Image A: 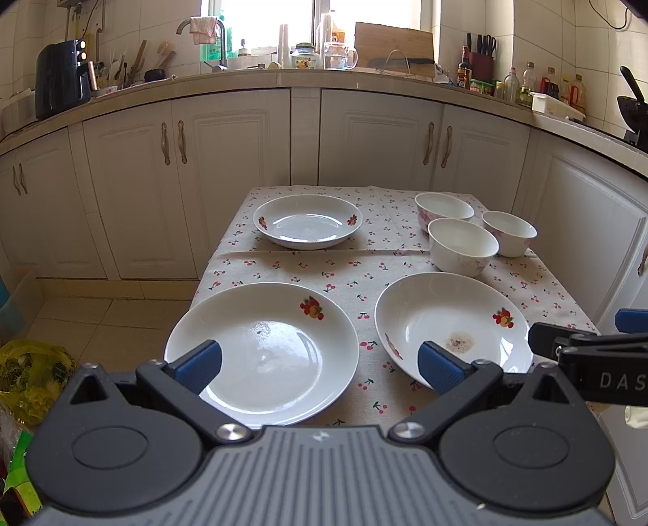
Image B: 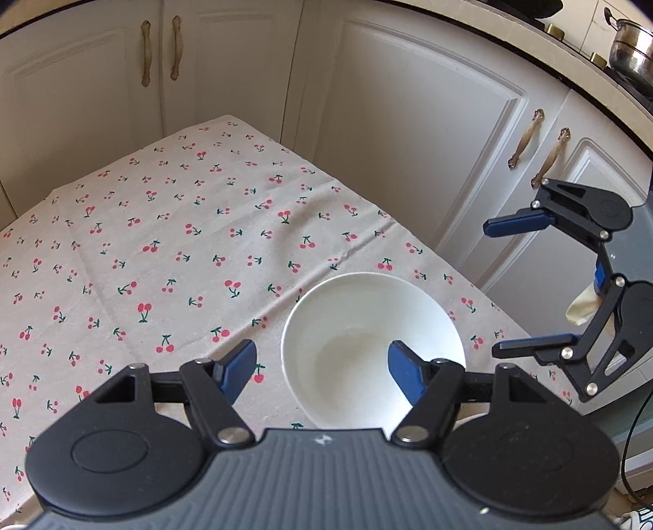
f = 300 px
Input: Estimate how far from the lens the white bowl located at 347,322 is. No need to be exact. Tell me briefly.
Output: The depth is 7 inches.
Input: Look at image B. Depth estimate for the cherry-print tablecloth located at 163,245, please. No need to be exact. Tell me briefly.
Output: About 10 inches from the camera.
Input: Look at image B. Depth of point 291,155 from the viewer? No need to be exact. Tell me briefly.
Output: About 14 inches.
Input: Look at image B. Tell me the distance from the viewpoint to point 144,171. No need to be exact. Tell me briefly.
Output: 12 inches or so.
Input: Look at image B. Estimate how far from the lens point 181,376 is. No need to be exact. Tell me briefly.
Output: Roughly 4 inches.
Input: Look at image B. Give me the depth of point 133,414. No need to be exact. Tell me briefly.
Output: The camera is 2 inches from point 133,414.
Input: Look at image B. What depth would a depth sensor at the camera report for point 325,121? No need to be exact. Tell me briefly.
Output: 29 inches or so.
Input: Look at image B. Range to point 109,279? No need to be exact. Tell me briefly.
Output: Point 109,279 sits about 8 inches away.
